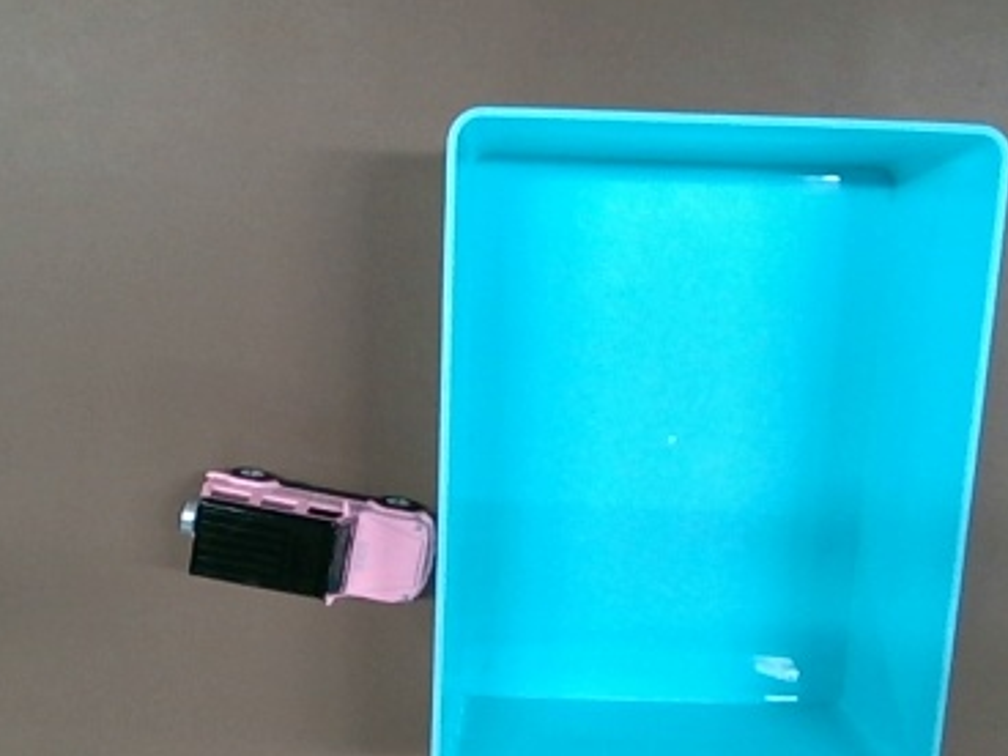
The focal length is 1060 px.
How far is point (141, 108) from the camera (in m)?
0.549
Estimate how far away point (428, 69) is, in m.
0.546
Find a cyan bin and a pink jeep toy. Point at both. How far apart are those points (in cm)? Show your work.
Cyan bin: at (721, 130), depth ~ 45.8 cm
Pink jeep toy: at (310, 546), depth ~ 54.1 cm
Difference in the image plane ~ 26.8 cm
Depth difference = 54.1 - 45.8 = 8.3 cm
Distance = sqrt(difference in the image plane**2 + depth difference**2) = sqrt(26.8**2 + 8.3**2) = 28.1 cm
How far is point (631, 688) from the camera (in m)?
0.604
